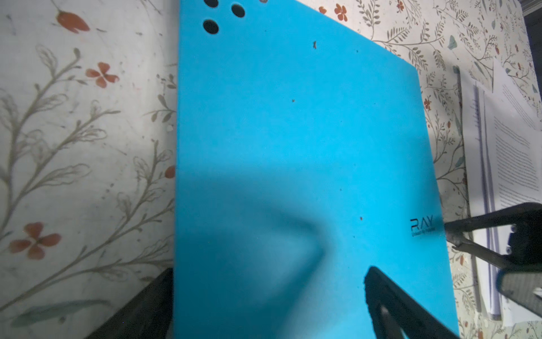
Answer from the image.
* **lateral move to align with the cover at 344,249:** 4.9cm to the right
* **the cover at 344,249 depth from viewpoint:** 12.3cm
